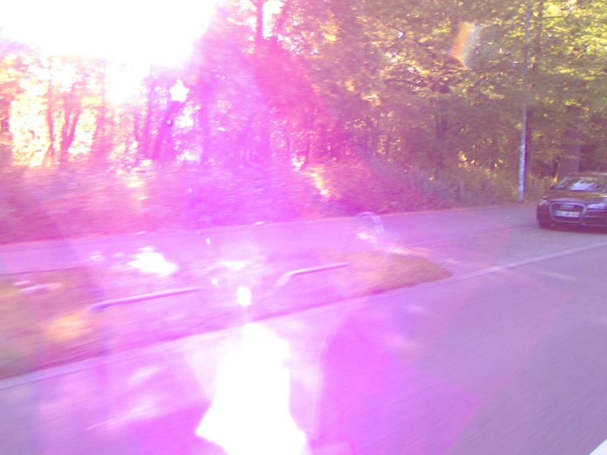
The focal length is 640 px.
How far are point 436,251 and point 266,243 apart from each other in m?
2.91

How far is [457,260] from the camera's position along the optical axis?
1076 centimetres

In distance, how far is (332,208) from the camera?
52.4ft

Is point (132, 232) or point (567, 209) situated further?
point (567, 209)

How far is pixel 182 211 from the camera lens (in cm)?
1257

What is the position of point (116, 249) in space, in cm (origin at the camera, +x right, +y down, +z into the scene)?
(-282, 34, 946)

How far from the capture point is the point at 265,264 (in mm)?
8575

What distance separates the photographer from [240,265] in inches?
350

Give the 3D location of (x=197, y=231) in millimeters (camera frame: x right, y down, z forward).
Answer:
(-1953, 87, 11750)

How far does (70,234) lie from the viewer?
10.3 metres

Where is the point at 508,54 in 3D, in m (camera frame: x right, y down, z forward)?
(6.51, -5.43, 21.97)

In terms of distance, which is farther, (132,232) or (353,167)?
(353,167)

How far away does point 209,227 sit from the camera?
12.4 m

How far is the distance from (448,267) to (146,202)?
18.7 ft

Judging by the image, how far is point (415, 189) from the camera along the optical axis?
19908mm

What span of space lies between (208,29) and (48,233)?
210 inches

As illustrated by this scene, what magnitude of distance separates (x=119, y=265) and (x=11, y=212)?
99.8 inches

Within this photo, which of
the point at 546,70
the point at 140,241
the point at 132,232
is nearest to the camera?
the point at 140,241

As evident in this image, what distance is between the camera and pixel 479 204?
21684mm

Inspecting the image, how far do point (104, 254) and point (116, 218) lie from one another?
238 cm

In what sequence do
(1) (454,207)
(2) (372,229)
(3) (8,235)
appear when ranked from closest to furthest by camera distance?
(3) (8,235), (2) (372,229), (1) (454,207)

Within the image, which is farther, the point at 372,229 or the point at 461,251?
the point at 372,229

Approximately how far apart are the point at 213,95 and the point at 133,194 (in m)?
2.53
